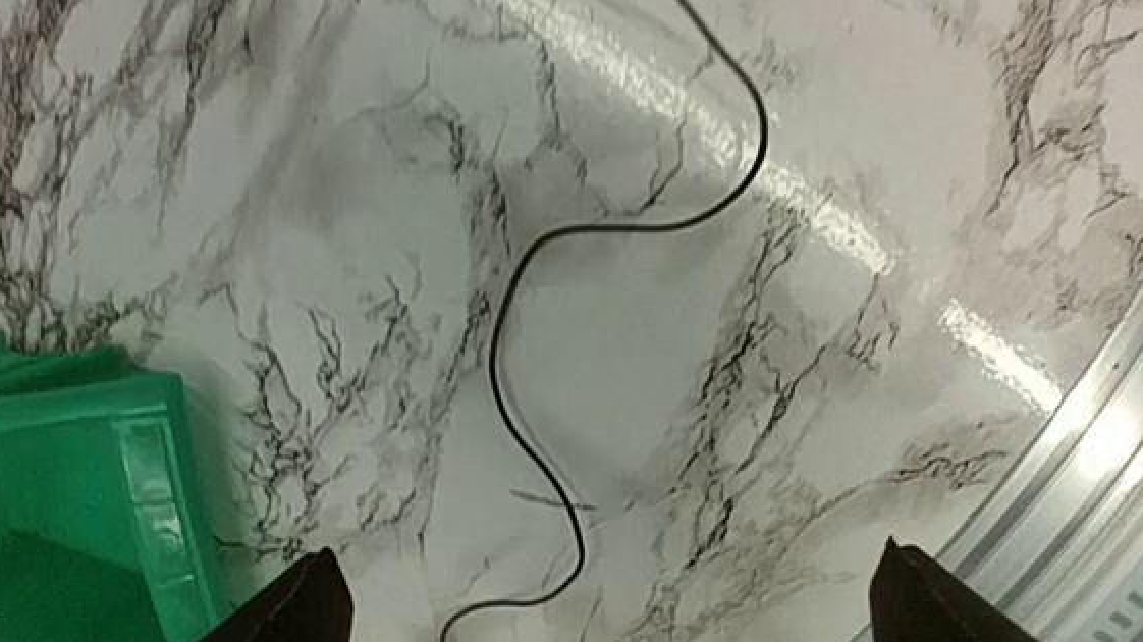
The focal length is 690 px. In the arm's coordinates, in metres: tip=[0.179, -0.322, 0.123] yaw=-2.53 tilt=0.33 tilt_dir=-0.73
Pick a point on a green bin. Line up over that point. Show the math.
Green bin: at (82, 577)
Going straight down, the gripper lands at: (639, 377)
Gap right in the image ≈ -0.255 m
Gap up in the image ≈ -0.112 m
Image right, in the arm's axes = (cos(yaw), sin(yaw)) = (cos(-2.53), sin(-2.53)) = (-0.819, -0.574)
Image up, in the arm's axes = (-sin(yaw), cos(yaw)) = (0.574, -0.819)
Move = gap right × image right + gap up × image up = -0.255 × (-0.819, -0.574) + (-0.112) × (0.574, -0.819) = (0.145, 0.238) m
Goal = tip + move = (0.179, -0.322) + (0.145, 0.238) = (0.324, -0.084) m
Length of the move = √(0.145² + 0.238²) = 0.279 m
Already lined up (within 0.02 m)? 0.279 ≥ 0.02, so no
